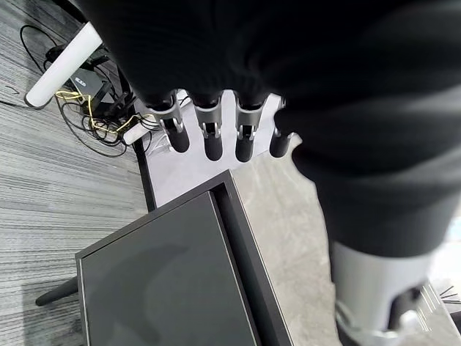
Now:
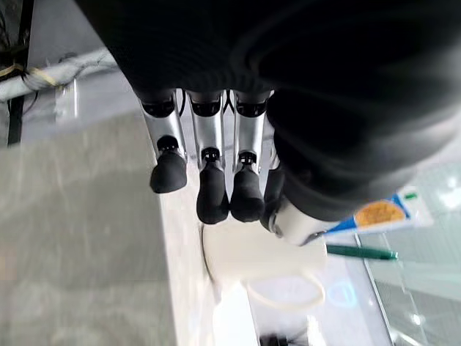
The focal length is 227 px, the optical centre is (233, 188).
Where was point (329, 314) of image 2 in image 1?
out of view
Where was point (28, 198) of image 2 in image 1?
[235, 187]
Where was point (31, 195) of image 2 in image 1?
[236, 185]
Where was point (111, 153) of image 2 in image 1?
hidden
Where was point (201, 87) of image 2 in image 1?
on the gripper
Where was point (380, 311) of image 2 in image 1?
out of view
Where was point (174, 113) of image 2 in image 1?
on the gripper
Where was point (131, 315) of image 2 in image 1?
hidden
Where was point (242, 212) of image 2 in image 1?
moved
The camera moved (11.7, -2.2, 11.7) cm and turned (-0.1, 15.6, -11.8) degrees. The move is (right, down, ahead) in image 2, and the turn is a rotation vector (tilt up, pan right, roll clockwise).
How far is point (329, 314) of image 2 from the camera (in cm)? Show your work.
In image 1: out of view, so can't triangulate
Depth by eye ≈ 60.8 cm
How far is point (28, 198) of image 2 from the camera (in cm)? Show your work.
In image 1: (235, 187)
Lens distortion: small
With the camera's turn undone = (235, 187) rotated by (0.1, -15.6, 11.8) degrees = (172, 180)
Shift in x = 172 - 28 = 144 px
Pixels from centre = 172 - 233 = -61 px
Depth = (focal length × move right - pixels from centre × move ahead) / shift = (227 × 11.7 - (-61) × 11.7) / 144 = (2655.9 - (-713.7)) / 144 = 3369.6 / 144 = 23.4 cm
